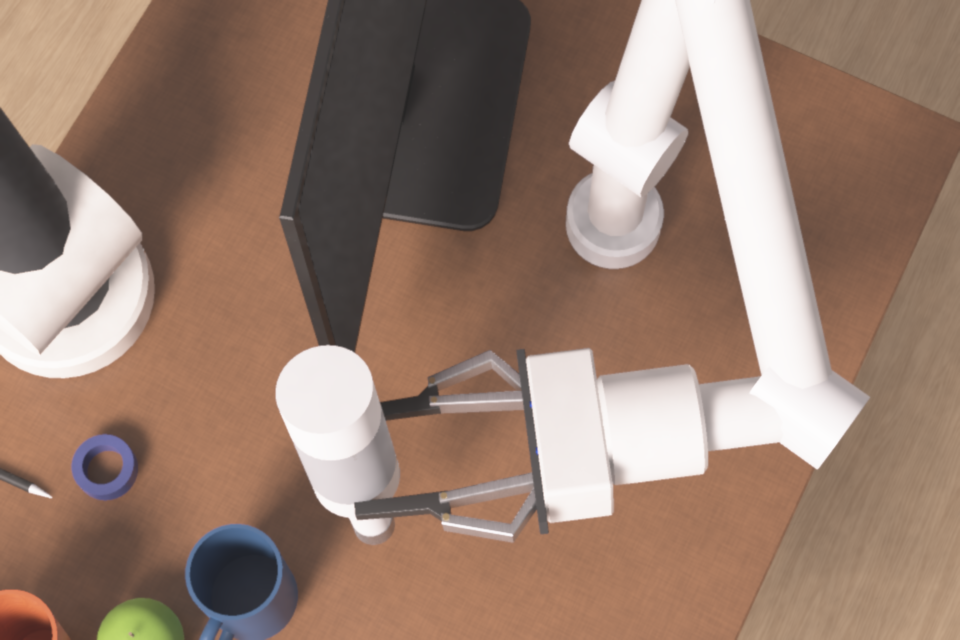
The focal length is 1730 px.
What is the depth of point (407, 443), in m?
1.374
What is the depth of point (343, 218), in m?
1.131
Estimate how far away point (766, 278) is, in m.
1.112
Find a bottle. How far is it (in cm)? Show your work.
Pixel: (340, 434)
Opposite edges: (303, 463), (387, 429)
Apparent span = sqrt((387 - 303)**2 + (463 - 429)**2) = 91 px
Physical span ~ 5.8 cm
Depth = focal length * physical span / apparent span = 1730 * 5.8 / 91 = 110.3 cm
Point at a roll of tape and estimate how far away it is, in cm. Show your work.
Pixel: (99, 447)
Opposite edges: (81, 444), (128, 490)
Apparent span = sqrt((128 - 81)**2 + (490 - 444)**2) = 66 px
Physical span ~ 5.3 cm
Depth = focal length * physical span / apparent span = 1730 * 5.3 / 66 = 138.9 cm
